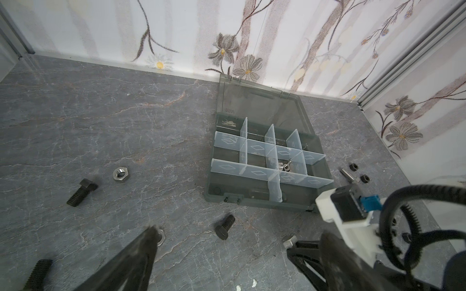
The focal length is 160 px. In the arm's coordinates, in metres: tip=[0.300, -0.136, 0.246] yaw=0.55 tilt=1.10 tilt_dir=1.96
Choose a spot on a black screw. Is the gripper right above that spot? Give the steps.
Black screw: at (89, 186)
Where the gripper would land: (195, 256)
Error right in the image ≈ -0.187 m
Error up in the image ≈ 0.090 m
Image right, in the arm's axes = (cos(yaw), sin(yaw)) = (cos(0.55), sin(0.55)) = (0.853, 0.523)
Image up, in the arm's axes = (-sin(yaw), cos(yaw)) = (-0.523, 0.853)
Move = error right × image right + error up × image up = -0.187 × (0.853, 0.523) + 0.090 × (-0.523, 0.853) = (-0.207, -0.021) m
Target = tip + move = (0.300, -0.136) + (-0.207, -0.021) = (0.093, -0.157) m
Distance to move = √((-0.207)² + (-0.021)²) = 0.208 m
Lined up (within 0.02 m)? 0.208 ≥ 0.02, so no
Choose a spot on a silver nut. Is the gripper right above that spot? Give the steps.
Silver nut: at (120, 173)
Where the gripper would land: (195, 256)
Error right in the image ≈ -0.159 m
Error up in the image ≈ 0.125 m
Image right, in the arm's axes = (cos(yaw), sin(yaw)) = (cos(0.55), sin(0.55)) = (0.853, 0.523)
Image up, in the arm's axes = (-sin(yaw), cos(yaw)) = (-0.523, 0.853)
Move = error right × image right + error up × image up = -0.159 × (0.853, 0.523) + 0.125 × (-0.523, 0.853) = (-0.201, 0.023) m
Target = tip + move = (0.300, -0.136) + (-0.201, 0.023) = (0.099, -0.113) m
Distance to move = √((-0.201)² + 0.023²) = 0.202 m
Lined up (within 0.02 m)? 0.202 ≥ 0.02, so no
